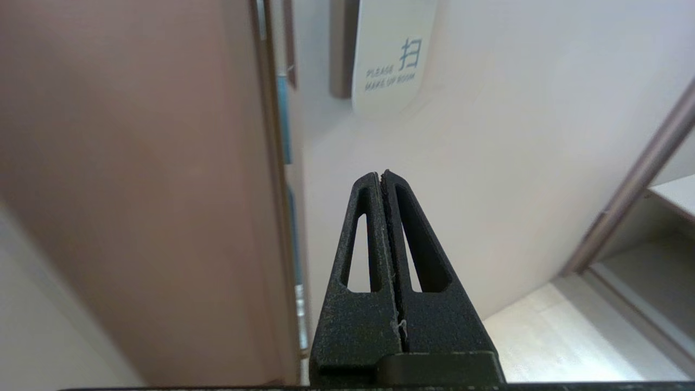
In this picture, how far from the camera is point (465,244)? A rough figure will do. Approximately 29in.
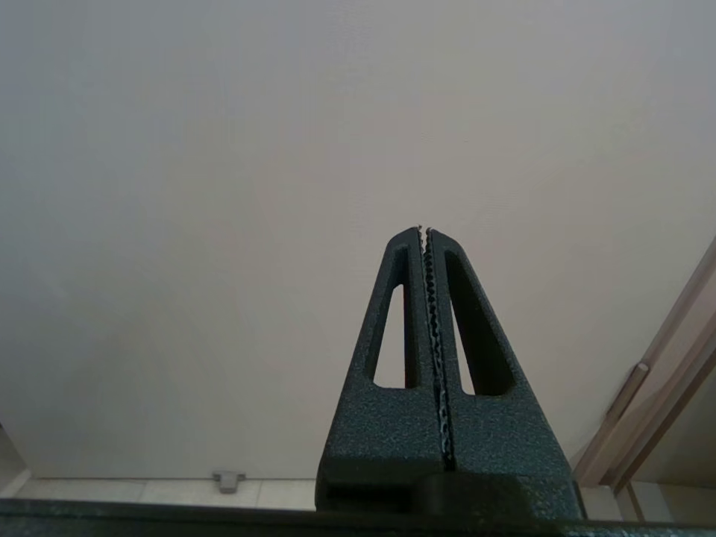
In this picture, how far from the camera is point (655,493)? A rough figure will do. Approximately 29in.
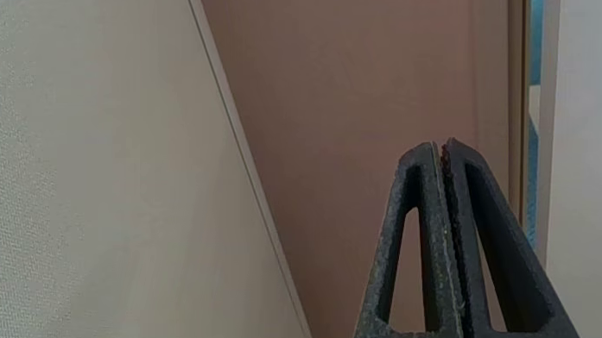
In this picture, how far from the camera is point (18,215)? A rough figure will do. Approximately 10in.
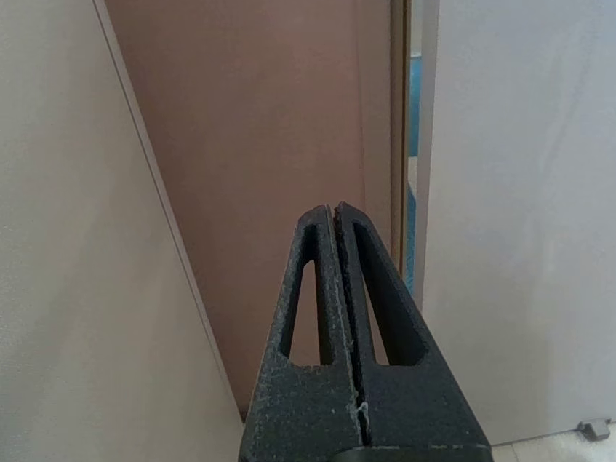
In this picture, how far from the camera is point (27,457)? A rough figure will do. Approximately 9in.
